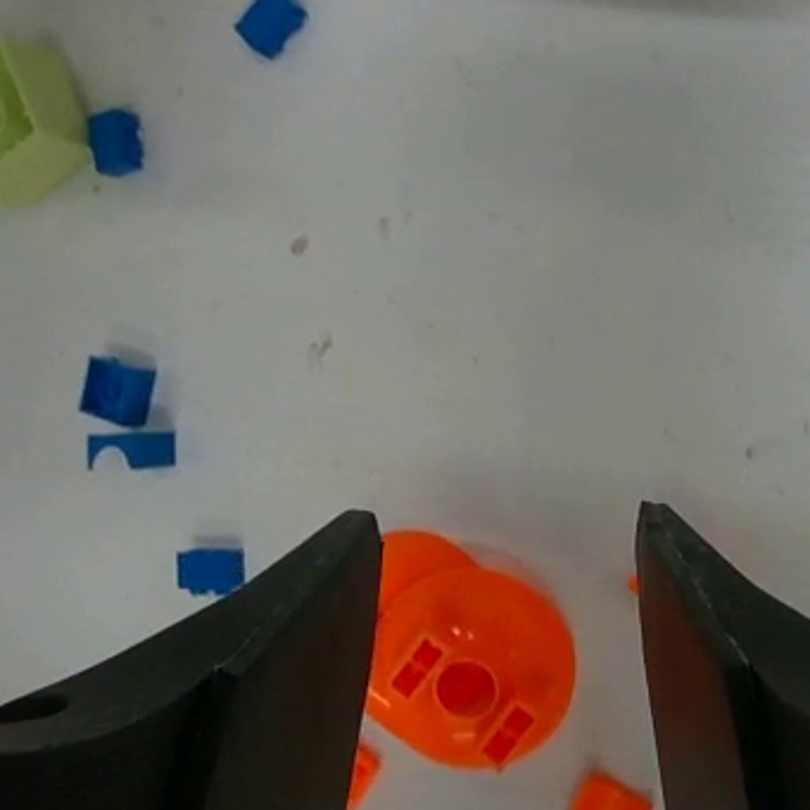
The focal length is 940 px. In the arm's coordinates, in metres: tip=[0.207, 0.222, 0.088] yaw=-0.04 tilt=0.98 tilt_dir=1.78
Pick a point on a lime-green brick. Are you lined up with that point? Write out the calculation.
Lime-green brick: at (8, 112)
Going straight down, the gripper lands at: (623, 507)
Gap right in the image ≈ -0.157 m
Gap up in the image ≈ 0.105 m
Image right, in the arm's axes = (cos(yaw), sin(yaw)) = (cos(-0.04), sin(-0.04)) = (0.999, -0.040)
Image up, in the arm's axes = (-sin(yaw), cos(yaw)) = (0.040, 0.999)
Move = gap right · image right + gap up · image up = -0.157 · (0.999, -0.040) + 0.105 · (0.040, 0.999) = (-0.153, 0.111) m
Target = tip + move = (0.207, 0.222) + (-0.153, 0.111) = (0.054, 0.333) m
Distance to move = √((-0.153)² + 0.111²) = 0.189 m
Lined up (within 0.02 m)? 0.189 ≥ 0.02, so no
